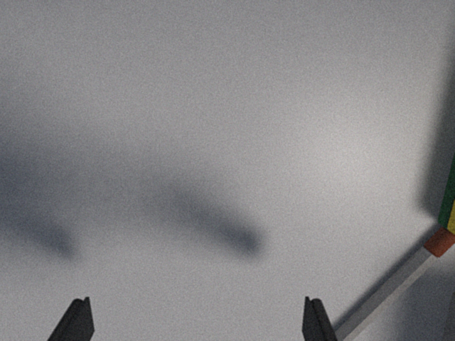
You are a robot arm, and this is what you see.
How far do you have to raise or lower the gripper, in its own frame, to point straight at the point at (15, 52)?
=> up: 3.8 in
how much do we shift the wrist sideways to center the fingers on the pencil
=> right: 3.8 in
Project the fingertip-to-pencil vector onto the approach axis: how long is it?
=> approx. 1.2 in
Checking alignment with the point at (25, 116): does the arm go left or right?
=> left
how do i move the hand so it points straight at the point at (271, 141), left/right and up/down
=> right: 1.2 in, up: 2.4 in
